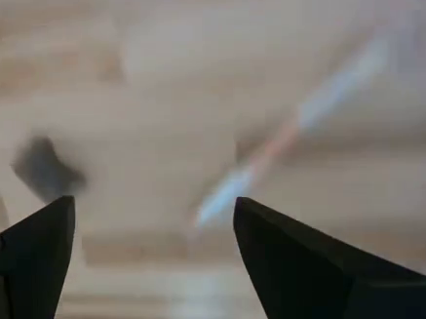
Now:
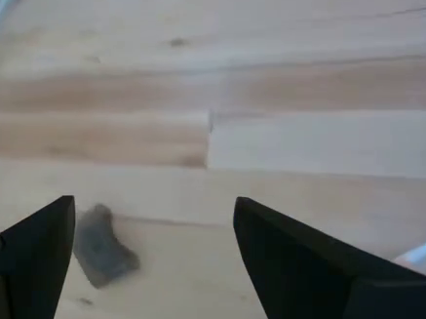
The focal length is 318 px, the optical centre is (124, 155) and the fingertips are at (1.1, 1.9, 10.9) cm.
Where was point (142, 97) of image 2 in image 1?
[49, 16]
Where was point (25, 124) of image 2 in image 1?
out of view
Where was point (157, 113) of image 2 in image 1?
[67, 32]
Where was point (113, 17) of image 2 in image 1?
out of view
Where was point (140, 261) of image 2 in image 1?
[86, 177]
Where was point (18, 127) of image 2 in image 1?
out of view
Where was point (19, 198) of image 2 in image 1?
out of view
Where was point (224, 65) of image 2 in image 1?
out of view
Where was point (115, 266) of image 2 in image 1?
[65, 186]
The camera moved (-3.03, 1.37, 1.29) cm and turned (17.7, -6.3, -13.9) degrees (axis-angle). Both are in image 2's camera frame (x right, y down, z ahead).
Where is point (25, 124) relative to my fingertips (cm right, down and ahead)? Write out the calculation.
Match in image 1: out of view, so can't triangulate
Depth by eye ≈ 31.3 cm
Right of the camera = (x - centre x) × depth / focal length = (25 - 124) × 31.3 / 318 = -9.7 cm
Down from the camera = (y - centre y) × depth / focal length = (124 - 155) × 31.3 / 318 = -3.1 cm
Offset = (right, down, depth) - fingertips = (-9.7, -3.1, 31.3) - (1.1, 1.9, 10.9) = (-10.8, -5.0, 20.4) cm
Between the fingers? no
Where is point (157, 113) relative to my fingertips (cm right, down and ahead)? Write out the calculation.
Match in image 1: (67, 32)
Lens distortion: small
Without the rotation = (67, 32) rotated by (-17.7, 6.3, 13.9) degrees = (122, 131)
Disparity in x = 122 - 157 = -35 px
Pixels from centre = 122 - 124 = -2 px
Depth = (focal length × move right - pixels from centre × move ahead) / disparity = (318 × (-3.03) - (-2) × 1.29) / (-35) = (-963.54 - (-2.58)) / (-35) = -960.96 / (-35) = 27.5 cm
Right of the camera = (x - centre x) × depth / focal length = (157 - 124) × 27.5 / 318 = 2.9 cm
Down from the camera = (y - centre y) × depth / focal length = (113 - 155) × 27.5 / 318 = -3.6 cm
Offset = (right, down, depth) - fingertips = (2.9, -3.6, 27.5) - (1.1, 1.9, 10.9) = (1.8, -5.5, 16.6) cm
Between the fingers? no
